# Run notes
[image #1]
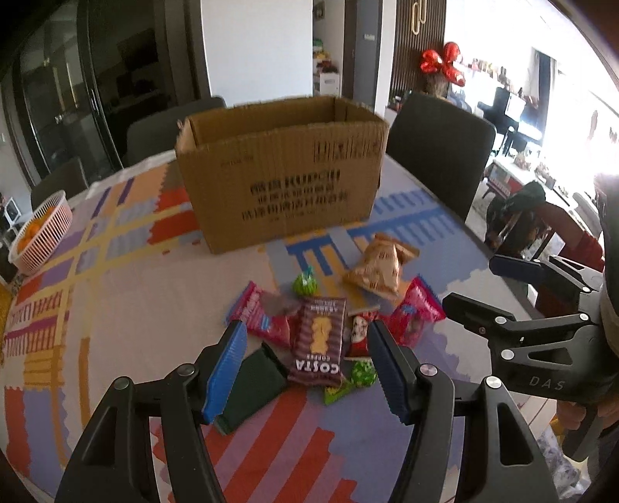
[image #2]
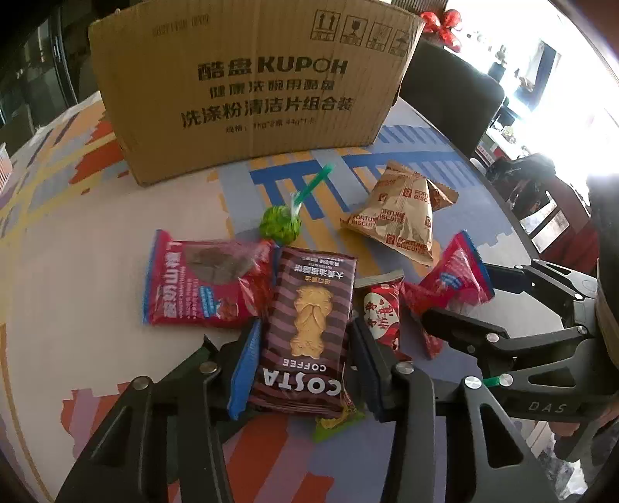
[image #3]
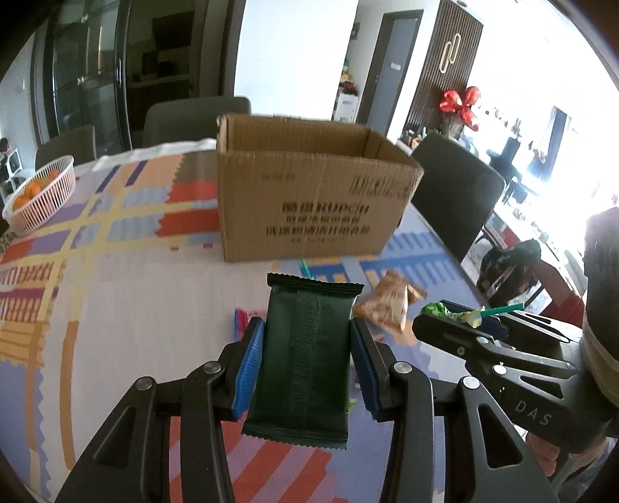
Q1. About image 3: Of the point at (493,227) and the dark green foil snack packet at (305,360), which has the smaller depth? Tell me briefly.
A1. It's the dark green foil snack packet at (305,360).

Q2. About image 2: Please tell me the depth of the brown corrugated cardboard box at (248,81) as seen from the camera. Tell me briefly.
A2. Somewhere near 11.9 centimetres.

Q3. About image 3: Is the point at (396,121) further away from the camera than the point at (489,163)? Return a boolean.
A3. false

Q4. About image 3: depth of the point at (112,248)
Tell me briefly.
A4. Maybe 27.4 centimetres.

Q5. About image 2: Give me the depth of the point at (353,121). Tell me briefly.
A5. Looks like 18.2 centimetres.

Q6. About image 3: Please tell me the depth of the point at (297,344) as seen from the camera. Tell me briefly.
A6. Depth: 11.2 centimetres.

